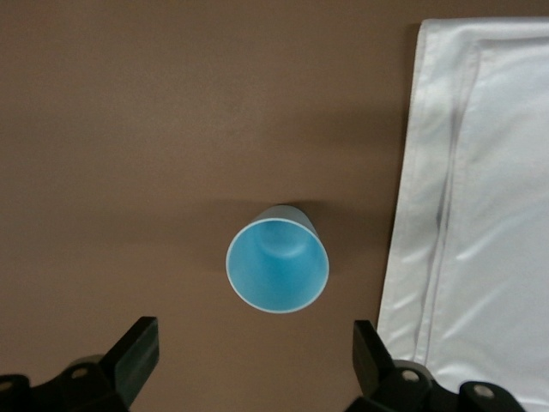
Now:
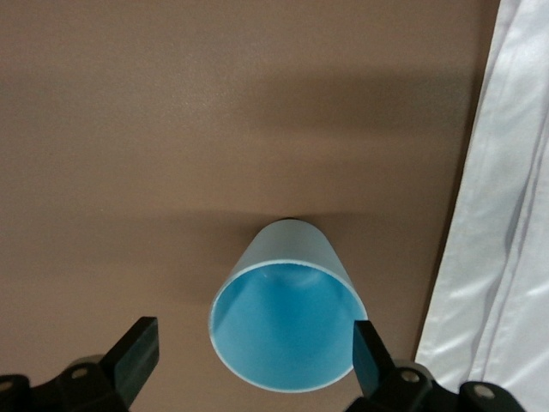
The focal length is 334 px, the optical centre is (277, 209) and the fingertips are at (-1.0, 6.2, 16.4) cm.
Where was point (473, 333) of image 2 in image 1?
[421, 291]
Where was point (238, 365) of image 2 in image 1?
[245, 295]
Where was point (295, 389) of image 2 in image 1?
[282, 310]
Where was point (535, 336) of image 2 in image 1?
[466, 292]
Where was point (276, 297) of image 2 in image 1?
[271, 261]
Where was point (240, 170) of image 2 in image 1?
[246, 170]
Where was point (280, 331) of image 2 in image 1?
[274, 282]
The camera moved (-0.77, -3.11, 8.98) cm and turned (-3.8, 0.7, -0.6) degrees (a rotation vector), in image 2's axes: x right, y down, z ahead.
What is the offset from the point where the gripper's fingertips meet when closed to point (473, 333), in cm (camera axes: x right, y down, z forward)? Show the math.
Same point in image 1: (421, 291)
Lens distortion: small
Without the rotation = (421, 291) rotated by (3.8, -0.7, 0.6) degrees = (413, 269)
Shift in y = 269 - 333 = -64 px
Pixels from centre = 269 - 209 = 60 px
Depth = (focal length * move down - pixels from centre * move ahead) / shift = (334 * (-3.11) - 60 * 8.98) / (-64) = (-1038.74 - 538.8) / (-64) = -1577.54 / (-64) = 24.6 cm
Right of the camera: about 14.6 cm
Down from the camera: about 9.3 cm
From the fingertips = (right, down, depth) - fingertips = (14.6, 9.3, 24.6) - (-1.0, 6.2, 16.4) = (15.6, 3.1, 8.2) cm
If I closed now, would that point be between the fingertips? no
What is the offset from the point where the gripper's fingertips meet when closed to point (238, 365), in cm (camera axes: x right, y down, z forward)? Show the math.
Same point in image 1: (245, 295)
Lens distortion: small
Without the rotation = (245, 295) rotated by (3.8, -0.7, 0.6) degrees = (241, 271)
Shift in y = 271 - 365 = -94 px
Pixels from centre = 271 - 209 = 62 px
Depth = (focal length * move down - pixels from centre * move ahead) / shift = (334 * (-3.11) - 62 * 8.98) / (-94) = (-1038.74 - 556.76) / (-94) = -1595.5 / (-94) = 17.0 cm
Right of the camera = (x - centre x) * depth / focal length = (238 - 277) * 17.0 / 334 = -2.0 cm
Down from the camera = (y - centre y) * depth / focal length = (365 - 209) * 17.0 / 334 = 7.9 cm
From the fingertips = (right, down, depth) - fingertips = (-2.0, 7.9, 17.0) - (-1.0, 6.2, 16.4) = (-1.0, 1.7, 0.6) cm
If I closed now, would that point be between the fingertips? maybe
